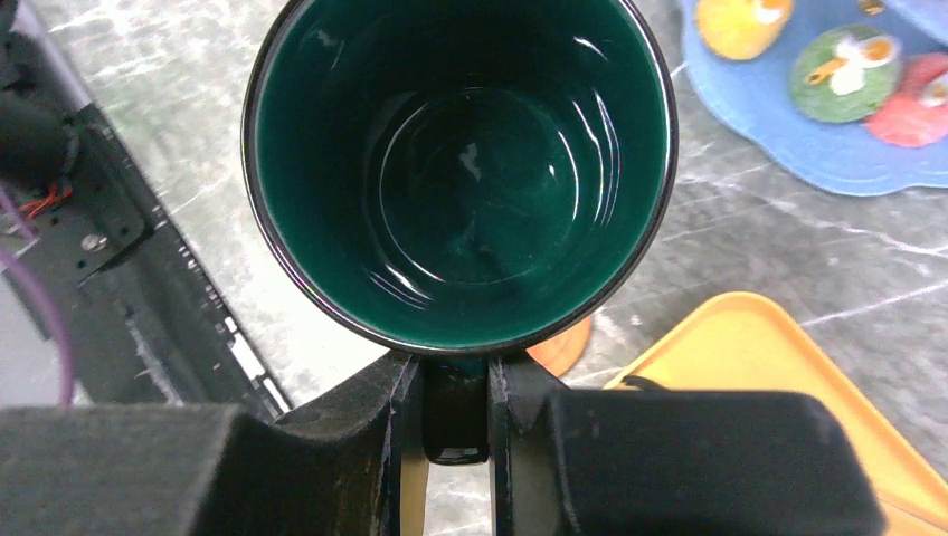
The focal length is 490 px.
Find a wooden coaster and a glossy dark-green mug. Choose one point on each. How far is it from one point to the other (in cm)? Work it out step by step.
Wooden coaster: pixel (558, 352), depth ≈ 31.6 cm
Glossy dark-green mug: pixel (462, 127), depth ≈ 15.4 cm
Gap in the image plane ≈ 11.5 cm
Depth gap = 31.6 - 15.4 = 16.2 cm
Distance = √(gap in the image plane² + depth gap²) = √(11.5² + 16.2²) = 19.9 cm
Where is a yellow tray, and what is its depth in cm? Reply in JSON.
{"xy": [739, 348], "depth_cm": 30.8}
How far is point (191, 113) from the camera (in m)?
0.36
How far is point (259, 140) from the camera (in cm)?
10.1
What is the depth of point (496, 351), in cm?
10.0
